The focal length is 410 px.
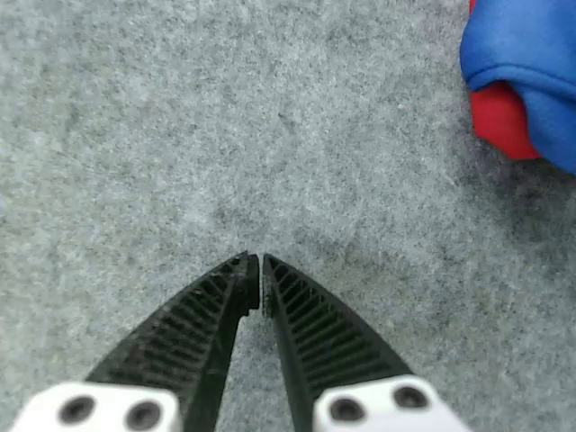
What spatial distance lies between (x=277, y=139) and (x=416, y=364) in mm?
91

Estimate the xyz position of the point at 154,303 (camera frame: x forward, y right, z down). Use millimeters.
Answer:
(136, -43, 31)

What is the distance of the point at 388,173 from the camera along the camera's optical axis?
0.146m

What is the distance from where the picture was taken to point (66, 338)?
133mm

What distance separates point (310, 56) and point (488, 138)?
0.067 m

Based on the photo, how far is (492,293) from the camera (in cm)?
14.5

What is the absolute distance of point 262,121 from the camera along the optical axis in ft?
0.471

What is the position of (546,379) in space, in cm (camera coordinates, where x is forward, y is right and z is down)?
(14.3, 9.2, 5.9)

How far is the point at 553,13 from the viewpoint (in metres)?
0.103

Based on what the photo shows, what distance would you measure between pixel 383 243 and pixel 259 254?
0.044 meters

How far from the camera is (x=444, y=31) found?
0.499ft

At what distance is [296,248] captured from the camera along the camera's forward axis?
5.53 inches

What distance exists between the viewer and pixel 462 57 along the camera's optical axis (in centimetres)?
11.8

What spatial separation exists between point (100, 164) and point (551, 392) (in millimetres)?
175

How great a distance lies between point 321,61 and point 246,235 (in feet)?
0.223

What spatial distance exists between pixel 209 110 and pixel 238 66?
0.019 metres

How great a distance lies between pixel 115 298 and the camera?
135mm

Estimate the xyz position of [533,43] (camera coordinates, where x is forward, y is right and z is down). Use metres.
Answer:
(0.105, 0.064, -0.043)
